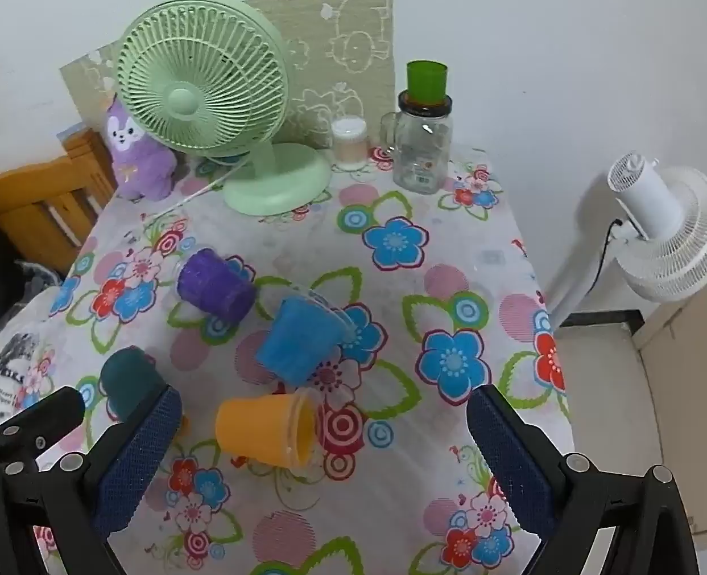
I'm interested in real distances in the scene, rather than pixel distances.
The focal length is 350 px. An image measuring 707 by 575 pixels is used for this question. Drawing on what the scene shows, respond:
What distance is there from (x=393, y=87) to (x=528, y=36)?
0.25 m

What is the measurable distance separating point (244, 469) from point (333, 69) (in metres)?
0.56

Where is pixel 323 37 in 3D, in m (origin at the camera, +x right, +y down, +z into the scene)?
(-0.036, -0.378, 0.431)

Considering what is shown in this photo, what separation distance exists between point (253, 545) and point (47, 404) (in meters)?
0.24

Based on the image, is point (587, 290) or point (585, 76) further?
point (587, 290)

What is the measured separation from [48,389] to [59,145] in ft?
1.78

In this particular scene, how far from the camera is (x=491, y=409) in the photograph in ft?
0.32

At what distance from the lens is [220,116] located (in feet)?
1.06

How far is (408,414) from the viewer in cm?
32.0

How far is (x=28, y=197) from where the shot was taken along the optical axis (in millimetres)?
564

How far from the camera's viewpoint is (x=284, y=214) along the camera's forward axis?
0.49m

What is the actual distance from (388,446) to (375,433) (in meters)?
0.02

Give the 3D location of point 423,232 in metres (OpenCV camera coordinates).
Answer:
(0.094, -0.073, 0.458)

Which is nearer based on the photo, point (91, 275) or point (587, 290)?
point (91, 275)

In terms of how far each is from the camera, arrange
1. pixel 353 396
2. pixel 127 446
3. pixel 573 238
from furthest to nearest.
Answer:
pixel 573 238 → pixel 353 396 → pixel 127 446

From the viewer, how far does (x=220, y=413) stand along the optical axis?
27.8 cm

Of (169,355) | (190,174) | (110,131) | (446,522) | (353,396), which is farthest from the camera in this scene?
(190,174)

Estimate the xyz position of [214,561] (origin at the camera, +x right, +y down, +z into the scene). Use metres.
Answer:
(-0.123, 0.258, 0.233)

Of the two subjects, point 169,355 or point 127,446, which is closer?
point 127,446

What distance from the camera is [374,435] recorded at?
0.31m

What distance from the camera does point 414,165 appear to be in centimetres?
46.0

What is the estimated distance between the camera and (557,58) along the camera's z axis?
0.42 meters

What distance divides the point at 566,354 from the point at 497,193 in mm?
928
